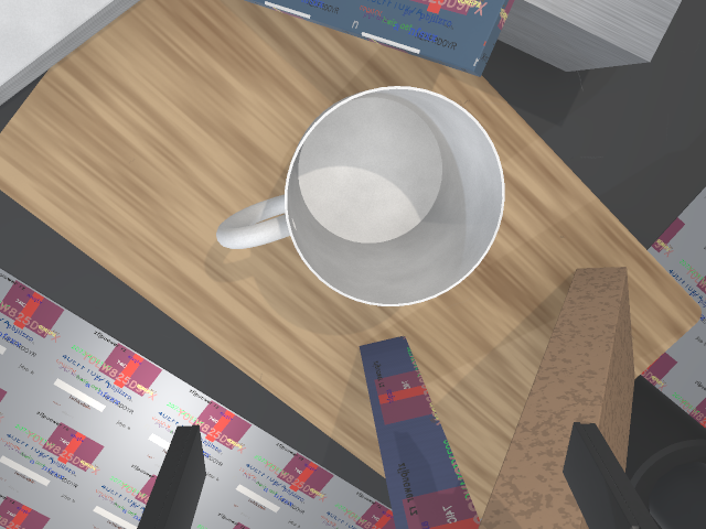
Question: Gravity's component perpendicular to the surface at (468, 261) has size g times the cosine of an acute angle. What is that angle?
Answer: 90 degrees

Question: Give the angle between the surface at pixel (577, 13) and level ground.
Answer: 0 degrees

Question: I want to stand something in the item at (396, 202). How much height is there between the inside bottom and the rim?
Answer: 10.0 centimetres

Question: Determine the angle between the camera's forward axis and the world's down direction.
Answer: 17 degrees

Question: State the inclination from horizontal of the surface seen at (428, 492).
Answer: 90 degrees

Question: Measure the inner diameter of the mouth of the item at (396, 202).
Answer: 9.0 centimetres

